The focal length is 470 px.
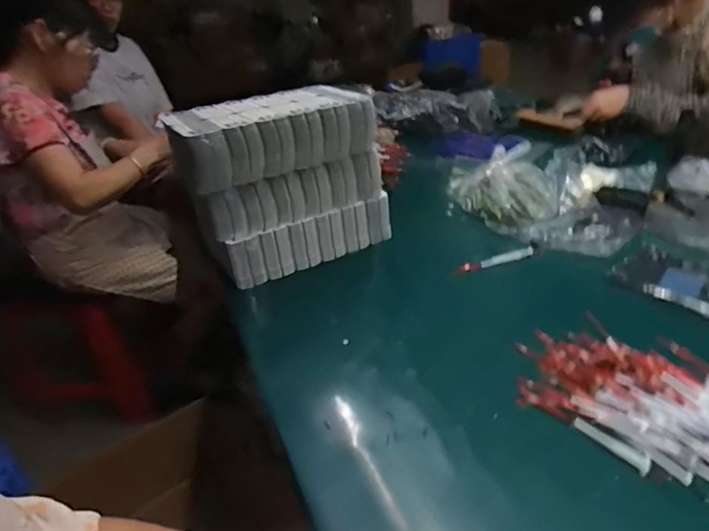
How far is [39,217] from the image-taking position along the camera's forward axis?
1.097 metres

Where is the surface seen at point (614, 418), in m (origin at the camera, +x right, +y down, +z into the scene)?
(0.268, 0.157, 0.471)

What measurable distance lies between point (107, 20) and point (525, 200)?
5.404 ft

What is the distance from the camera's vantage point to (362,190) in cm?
85.8

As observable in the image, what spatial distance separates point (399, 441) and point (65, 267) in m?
1.000

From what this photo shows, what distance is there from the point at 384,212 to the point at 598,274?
14.85 inches

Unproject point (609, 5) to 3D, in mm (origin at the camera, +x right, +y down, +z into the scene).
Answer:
(604, -615, 1086)

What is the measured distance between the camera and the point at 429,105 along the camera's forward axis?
1.362 meters

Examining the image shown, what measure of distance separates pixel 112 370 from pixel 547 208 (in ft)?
4.194

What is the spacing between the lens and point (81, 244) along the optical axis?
3.790ft

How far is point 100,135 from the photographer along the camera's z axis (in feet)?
4.109

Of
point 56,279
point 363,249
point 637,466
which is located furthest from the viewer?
point 56,279

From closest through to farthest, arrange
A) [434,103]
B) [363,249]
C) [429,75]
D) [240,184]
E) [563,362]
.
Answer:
[563,362], [240,184], [363,249], [434,103], [429,75]

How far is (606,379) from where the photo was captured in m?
0.510

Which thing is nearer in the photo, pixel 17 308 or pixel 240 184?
pixel 240 184

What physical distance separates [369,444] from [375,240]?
45.2cm

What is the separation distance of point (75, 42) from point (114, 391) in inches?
37.27

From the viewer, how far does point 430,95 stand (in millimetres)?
1351

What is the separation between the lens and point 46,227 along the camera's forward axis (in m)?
1.115

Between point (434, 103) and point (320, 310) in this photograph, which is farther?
point (434, 103)

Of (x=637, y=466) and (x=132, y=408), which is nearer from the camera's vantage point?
(x=637, y=466)

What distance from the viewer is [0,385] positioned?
1.371 m

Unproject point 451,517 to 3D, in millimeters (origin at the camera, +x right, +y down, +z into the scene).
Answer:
(89, 232, 428)
